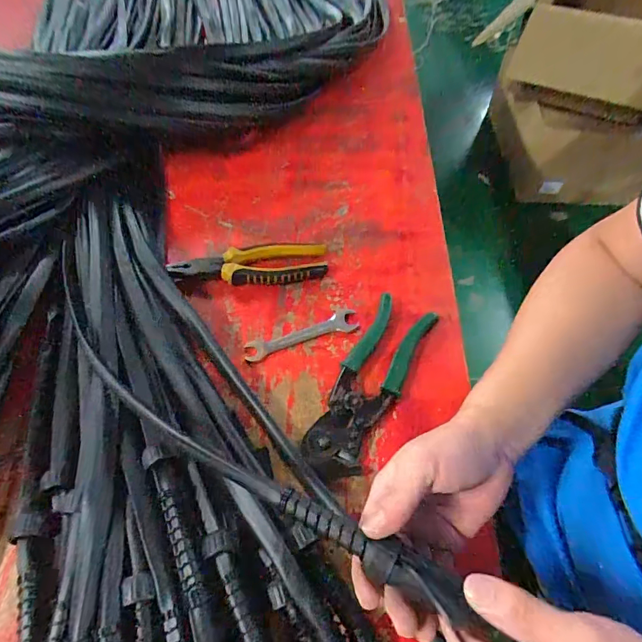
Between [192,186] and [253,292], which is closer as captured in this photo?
[253,292]

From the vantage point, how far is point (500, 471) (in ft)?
1.076

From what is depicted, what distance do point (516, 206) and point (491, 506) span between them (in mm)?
1640

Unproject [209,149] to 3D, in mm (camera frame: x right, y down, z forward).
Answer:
(-174, -263, 658)

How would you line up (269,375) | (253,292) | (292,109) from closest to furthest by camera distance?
(269,375) < (253,292) < (292,109)

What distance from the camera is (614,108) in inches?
59.18

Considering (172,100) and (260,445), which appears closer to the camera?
(260,445)

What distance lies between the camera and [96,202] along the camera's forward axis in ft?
1.782

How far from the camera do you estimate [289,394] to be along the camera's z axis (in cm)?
44.1

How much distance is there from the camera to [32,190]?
1.743 ft

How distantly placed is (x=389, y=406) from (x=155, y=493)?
9.04 inches

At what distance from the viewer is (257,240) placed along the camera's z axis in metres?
0.580

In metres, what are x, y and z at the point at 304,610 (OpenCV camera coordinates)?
(-0.013, 0.219, 0.314)

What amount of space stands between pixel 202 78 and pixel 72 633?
2.159 feet

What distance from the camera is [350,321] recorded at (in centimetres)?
49.5

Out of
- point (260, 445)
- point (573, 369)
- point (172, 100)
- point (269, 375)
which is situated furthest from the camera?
point (172, 100)

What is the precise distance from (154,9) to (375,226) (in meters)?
0.910

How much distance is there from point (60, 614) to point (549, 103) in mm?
1762

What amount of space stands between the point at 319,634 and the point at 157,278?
39.2cm

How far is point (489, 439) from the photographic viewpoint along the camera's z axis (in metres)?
0.327

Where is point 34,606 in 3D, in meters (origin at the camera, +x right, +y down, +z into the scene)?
(-0.221, 0.220, 0.310)

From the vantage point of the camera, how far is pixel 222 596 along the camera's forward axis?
0.989ft

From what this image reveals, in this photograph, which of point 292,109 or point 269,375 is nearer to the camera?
point 269,375
